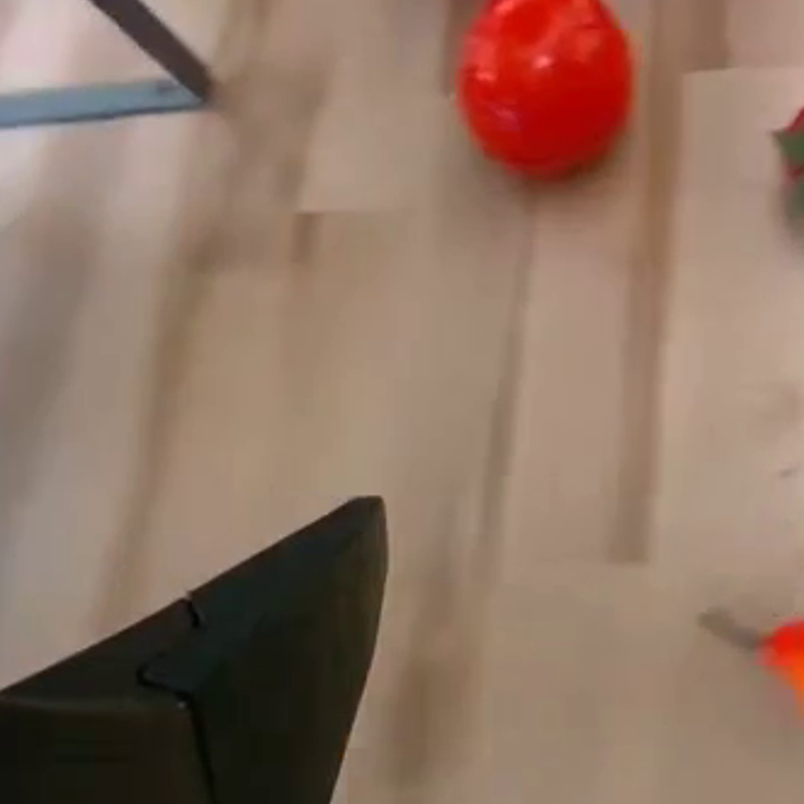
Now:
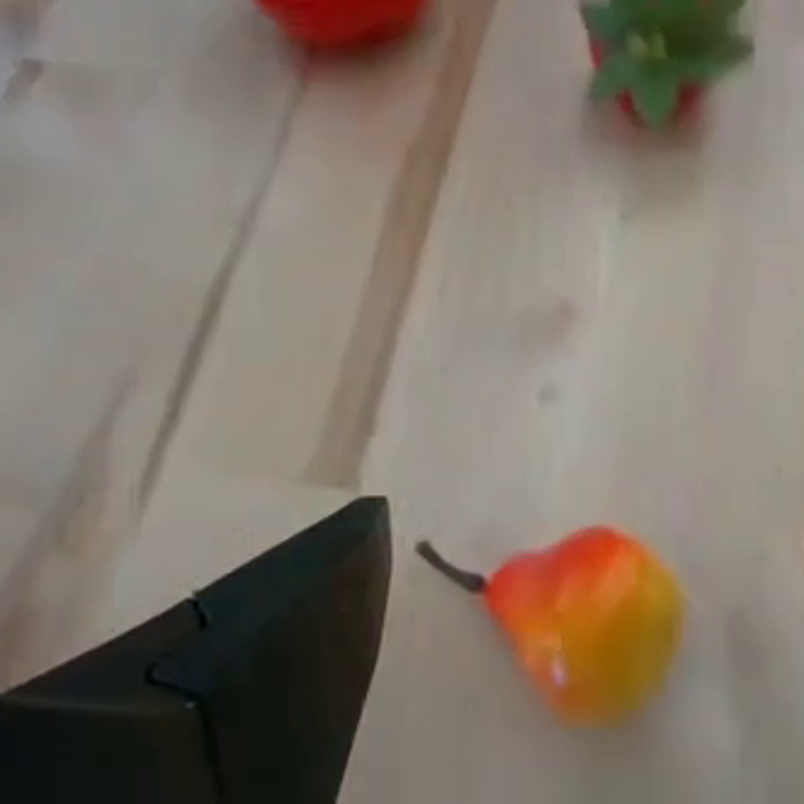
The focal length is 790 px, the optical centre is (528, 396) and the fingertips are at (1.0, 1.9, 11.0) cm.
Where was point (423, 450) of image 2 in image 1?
[695, 527]
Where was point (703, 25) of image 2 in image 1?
out of view
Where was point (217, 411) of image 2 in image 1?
[528, 506]
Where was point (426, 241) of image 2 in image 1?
[663, 342]
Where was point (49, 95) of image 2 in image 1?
[329, 243]
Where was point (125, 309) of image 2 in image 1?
[436, 425]
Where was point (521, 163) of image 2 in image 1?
[731, 263]
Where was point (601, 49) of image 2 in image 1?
[794, 168]
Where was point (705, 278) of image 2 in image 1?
out of view
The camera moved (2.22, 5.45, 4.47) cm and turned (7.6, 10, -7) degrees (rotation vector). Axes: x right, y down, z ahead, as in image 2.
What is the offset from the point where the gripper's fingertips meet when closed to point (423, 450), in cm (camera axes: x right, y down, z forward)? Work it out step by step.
In image 1: (695, 527)
Lens distortion: small
With the camera's turn undone = (695, 527) rotated by (-7.6, -10, 7) degrees = (534, 645)
Shift in y = 645 - 450 = 195 px
Pixels from centre = 645 - 396 = 249 px
Depth = (focal length × move down - pixels from centre × move ahead) / shift = (790 × 5.45 - 249 × 4.47) / 195 = (4305.5 - 1113.03) / 195 = 3192.47 / 195 = 16.4 cm
Right of the camera = (x - centre x) × depth / focal length = (423 - 528) × 16.4 / 790 = -2.2 cm
Down from the camera = (y - centre y) × depth / focal length = (450 - 396) × 16.4 / 790 = 1.1 cm
Offset = (right, down, depth) - fingertips = (-2.2, 1.1, 16.4) - (1.0, 1.9, 11.0) = (-3.2, -0.8, 5.4) cm
Between the fingers? no
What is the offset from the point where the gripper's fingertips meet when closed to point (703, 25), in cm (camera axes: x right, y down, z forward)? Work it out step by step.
In image 1: out of view, so can't triangulate
Depth ≈ 17.3 cm
Right of the camera = (x - centre x) × depth / focal length = (703 - 528) × 17.3 / 790 = 3.8 cm
Down from the camera = (y - centre y) × depth / focal length = (25 - 396) × 17.3 / 790 = -8.1 cm
Offset = (right, down, depth) - fingertips = (3.8, -8.1, 17.3) - (1.0, 1.9, 11.0) = (2.8, -10.0, 6.3) cm
Between the fingers? no
